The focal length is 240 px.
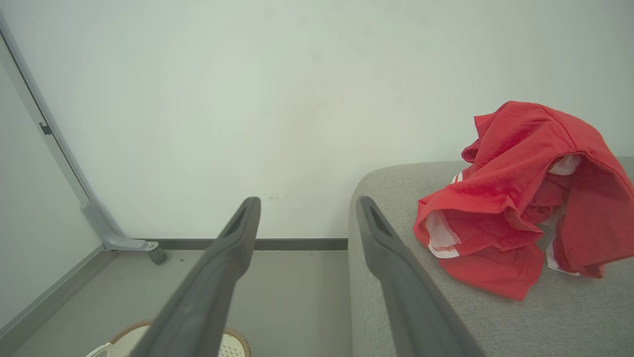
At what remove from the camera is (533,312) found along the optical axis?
231 mm

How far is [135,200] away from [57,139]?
0.281 metres

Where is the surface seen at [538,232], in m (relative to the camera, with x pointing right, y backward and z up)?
(0.216, -0.228, -0.034)

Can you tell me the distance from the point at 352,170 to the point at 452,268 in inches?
16.87

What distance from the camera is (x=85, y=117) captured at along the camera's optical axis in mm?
669

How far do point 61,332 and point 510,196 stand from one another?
105.8 cm

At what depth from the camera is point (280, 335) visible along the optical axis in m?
0.592

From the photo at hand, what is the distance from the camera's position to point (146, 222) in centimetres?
85.2

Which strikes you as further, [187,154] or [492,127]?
[187,154]

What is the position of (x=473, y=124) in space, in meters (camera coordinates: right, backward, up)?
(0.373, -0.570, 0.174)

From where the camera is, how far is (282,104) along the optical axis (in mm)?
598

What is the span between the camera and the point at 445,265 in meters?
0.280

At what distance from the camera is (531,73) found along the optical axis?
502mm

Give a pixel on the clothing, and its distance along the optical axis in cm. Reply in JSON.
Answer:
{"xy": [515, 198], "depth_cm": 22.8}

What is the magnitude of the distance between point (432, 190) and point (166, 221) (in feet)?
2.763

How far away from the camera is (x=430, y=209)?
0.246 meters

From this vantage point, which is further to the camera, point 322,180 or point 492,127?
point 322,180

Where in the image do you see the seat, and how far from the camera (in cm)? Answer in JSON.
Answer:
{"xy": [495, 317], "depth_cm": 23.4}

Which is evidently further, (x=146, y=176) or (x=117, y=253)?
(x=117, y=253)
